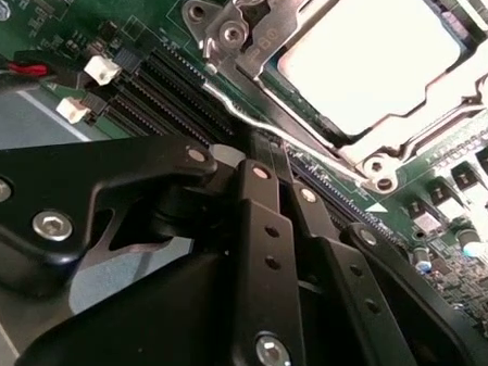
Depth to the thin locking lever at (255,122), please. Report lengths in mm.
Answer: 154mm
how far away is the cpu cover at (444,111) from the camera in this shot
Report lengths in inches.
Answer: 5.6in
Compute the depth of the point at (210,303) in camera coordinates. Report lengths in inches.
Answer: 3.0in
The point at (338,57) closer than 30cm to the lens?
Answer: yep
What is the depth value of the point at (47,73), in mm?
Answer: 128mm
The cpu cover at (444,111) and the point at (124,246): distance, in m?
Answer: 0.108m
